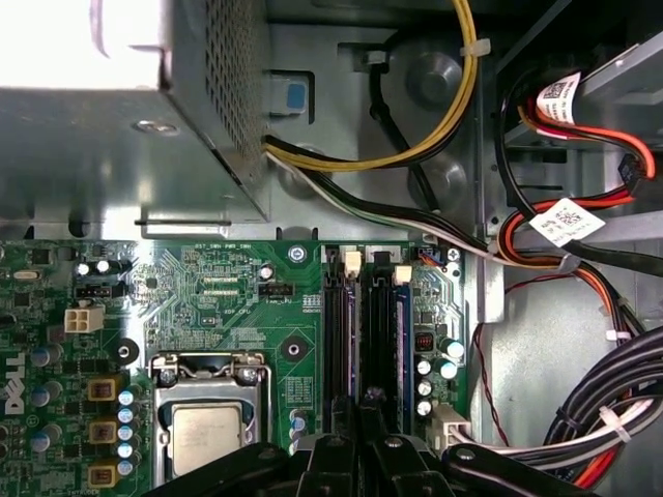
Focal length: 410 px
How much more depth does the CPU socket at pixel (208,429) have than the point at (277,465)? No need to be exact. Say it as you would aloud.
Eighty millimetres.

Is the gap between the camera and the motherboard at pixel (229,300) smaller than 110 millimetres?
Nope.

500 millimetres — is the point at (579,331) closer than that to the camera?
Yep.

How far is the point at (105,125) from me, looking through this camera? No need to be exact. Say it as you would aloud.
Fifty-eight millimetres.

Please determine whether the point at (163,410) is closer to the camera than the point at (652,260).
Nope.

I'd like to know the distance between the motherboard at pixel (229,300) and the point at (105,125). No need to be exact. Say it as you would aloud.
One hundred thirty-four millimetres.

